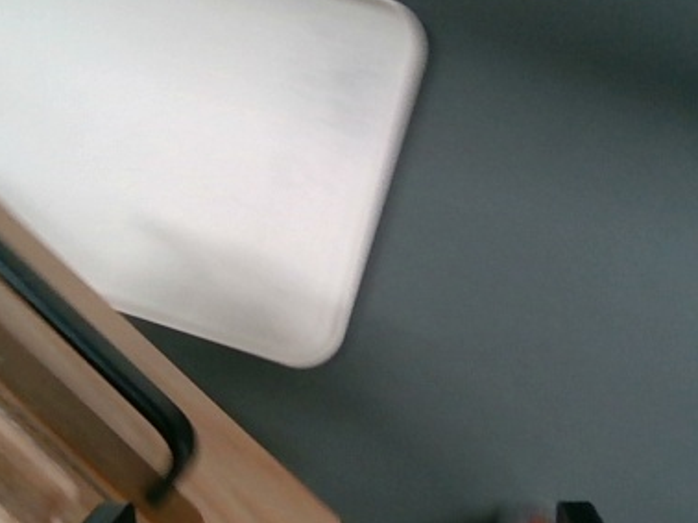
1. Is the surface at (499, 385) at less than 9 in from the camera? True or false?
false
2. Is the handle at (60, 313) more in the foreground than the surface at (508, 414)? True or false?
true
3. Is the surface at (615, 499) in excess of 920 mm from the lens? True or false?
false
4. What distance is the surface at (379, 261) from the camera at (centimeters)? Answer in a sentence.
From where the picture was taken, the surface at (379, 261) is about 51.9 cm away.
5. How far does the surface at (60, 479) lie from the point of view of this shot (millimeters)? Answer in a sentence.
The surface at (60, 479) is at a depth of 237 mm.
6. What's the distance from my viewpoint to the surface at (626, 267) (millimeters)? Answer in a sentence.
From the lens, the surface at (626, 267) is about 492 mm away.
